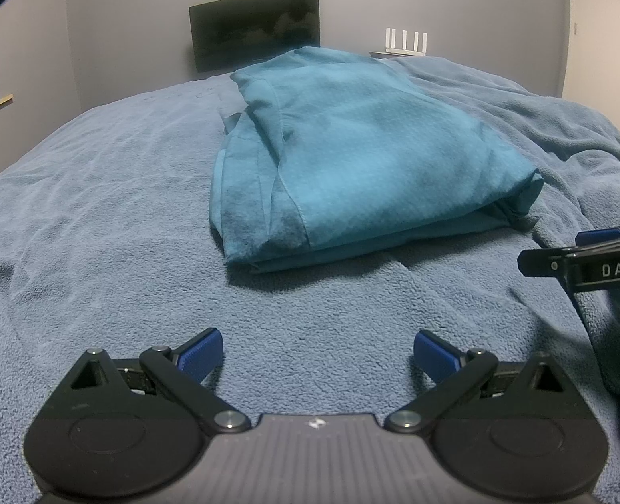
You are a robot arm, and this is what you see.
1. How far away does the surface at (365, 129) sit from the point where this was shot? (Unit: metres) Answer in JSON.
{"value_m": 0.235}
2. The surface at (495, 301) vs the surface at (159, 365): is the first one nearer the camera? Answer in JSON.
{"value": false}
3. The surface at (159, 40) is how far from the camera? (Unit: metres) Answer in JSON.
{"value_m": 1.601}
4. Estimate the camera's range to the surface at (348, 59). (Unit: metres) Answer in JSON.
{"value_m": 0.391}
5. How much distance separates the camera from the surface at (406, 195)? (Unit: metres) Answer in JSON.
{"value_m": 0.191}
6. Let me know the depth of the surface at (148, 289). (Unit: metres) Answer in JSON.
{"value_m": 0.198}
